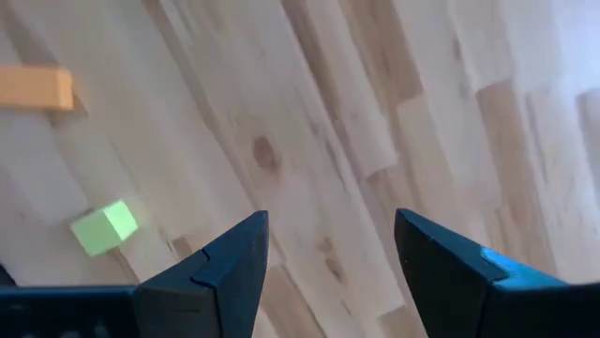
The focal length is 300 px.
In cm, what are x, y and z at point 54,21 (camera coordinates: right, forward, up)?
(-19.5, 23.4, 11.5)

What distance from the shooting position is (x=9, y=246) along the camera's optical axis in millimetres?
264

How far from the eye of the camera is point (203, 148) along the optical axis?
0.867ft

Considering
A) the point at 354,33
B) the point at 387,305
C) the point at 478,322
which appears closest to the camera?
the point at 478,322

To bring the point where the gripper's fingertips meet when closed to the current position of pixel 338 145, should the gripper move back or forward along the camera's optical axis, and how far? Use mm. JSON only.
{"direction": "forward", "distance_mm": 166}

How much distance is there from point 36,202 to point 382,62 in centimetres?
32.3

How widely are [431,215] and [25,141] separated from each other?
1.198 ft

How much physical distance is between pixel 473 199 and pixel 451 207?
24 millimetres

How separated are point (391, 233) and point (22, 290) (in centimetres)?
29.1

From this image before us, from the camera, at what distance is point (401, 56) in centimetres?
26.5

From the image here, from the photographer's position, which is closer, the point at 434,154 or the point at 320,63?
the point at 320,63

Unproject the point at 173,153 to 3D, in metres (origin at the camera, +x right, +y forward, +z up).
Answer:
(-0.114, 0.263, 0.014)

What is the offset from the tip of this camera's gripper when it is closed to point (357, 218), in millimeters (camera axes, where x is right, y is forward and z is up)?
(40, 182, -28)

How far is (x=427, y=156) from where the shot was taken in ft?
0.94

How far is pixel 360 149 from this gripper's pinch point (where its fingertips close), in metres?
0.18

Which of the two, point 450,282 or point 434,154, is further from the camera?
point 434,154

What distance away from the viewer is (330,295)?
1.000ft

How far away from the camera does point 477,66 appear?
0.27m

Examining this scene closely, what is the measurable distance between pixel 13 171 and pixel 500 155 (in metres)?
0.43

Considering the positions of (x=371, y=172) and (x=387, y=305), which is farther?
(x=387, y=305)

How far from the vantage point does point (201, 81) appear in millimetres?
253

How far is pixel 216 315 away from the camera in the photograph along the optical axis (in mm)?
61

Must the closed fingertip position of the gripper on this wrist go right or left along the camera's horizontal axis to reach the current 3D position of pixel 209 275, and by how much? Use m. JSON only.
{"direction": "left", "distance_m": 0.030}

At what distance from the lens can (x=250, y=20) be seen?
248 mm

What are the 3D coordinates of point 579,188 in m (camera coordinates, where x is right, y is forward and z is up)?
(0.281, 0.308, -0.019)

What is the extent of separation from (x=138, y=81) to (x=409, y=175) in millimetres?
251

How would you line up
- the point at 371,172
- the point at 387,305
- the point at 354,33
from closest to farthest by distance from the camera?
the point at 354,33 → the point at 371,172 → the point at 387,305
